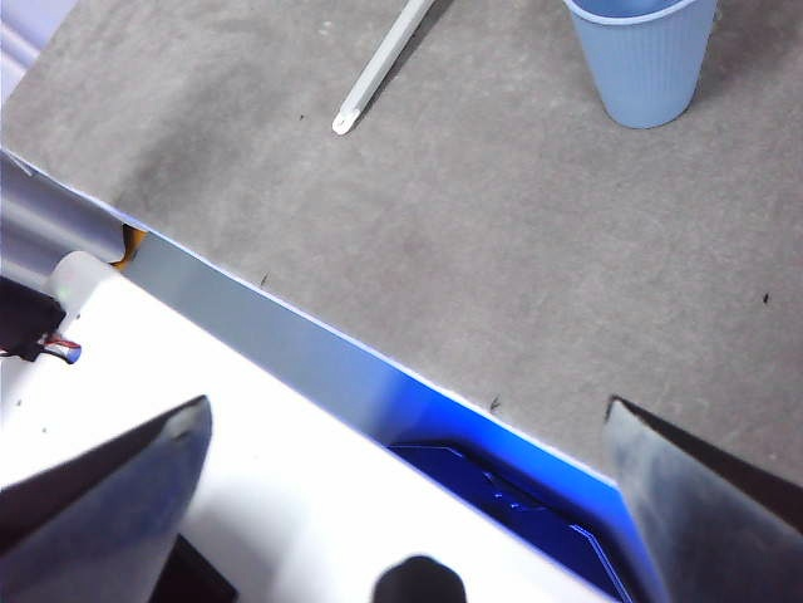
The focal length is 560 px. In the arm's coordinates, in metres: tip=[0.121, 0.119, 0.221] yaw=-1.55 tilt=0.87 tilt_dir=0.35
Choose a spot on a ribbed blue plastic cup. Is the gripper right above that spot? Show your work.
Ribbed blue plastic cup: pixel (643, 44)
Going straight down, the gripper lands at: (546, 501)
Gap right in the image ≈ 0.082 m
Gap up in the image ≈ 0.211 m
Image right, in the arm's axes = (cos(yaw), sin(yaw)) = (cos(-1.55), sin(-1.55)) = (0.021, -1.000)
Image up, in the arm's axes = (-sin(yaw), cos(yaw)) = (1.000, 0.021)
Move = gap right * image right + gap up * image up = 0.082 * (0.021, -1.000) + 0.211 * (1.000, 0.021) = (0.213, -0.078) m
New position = tip + move = (0.121, 0.119) + (0.213, -0.078) = (0.334, 0.041) m
Length of the move = sqrt(0.213^2 + (-0.078)^2) = 0.227 m
Lined up (within 0.02 m)? 0.227 >= 0.02, so no
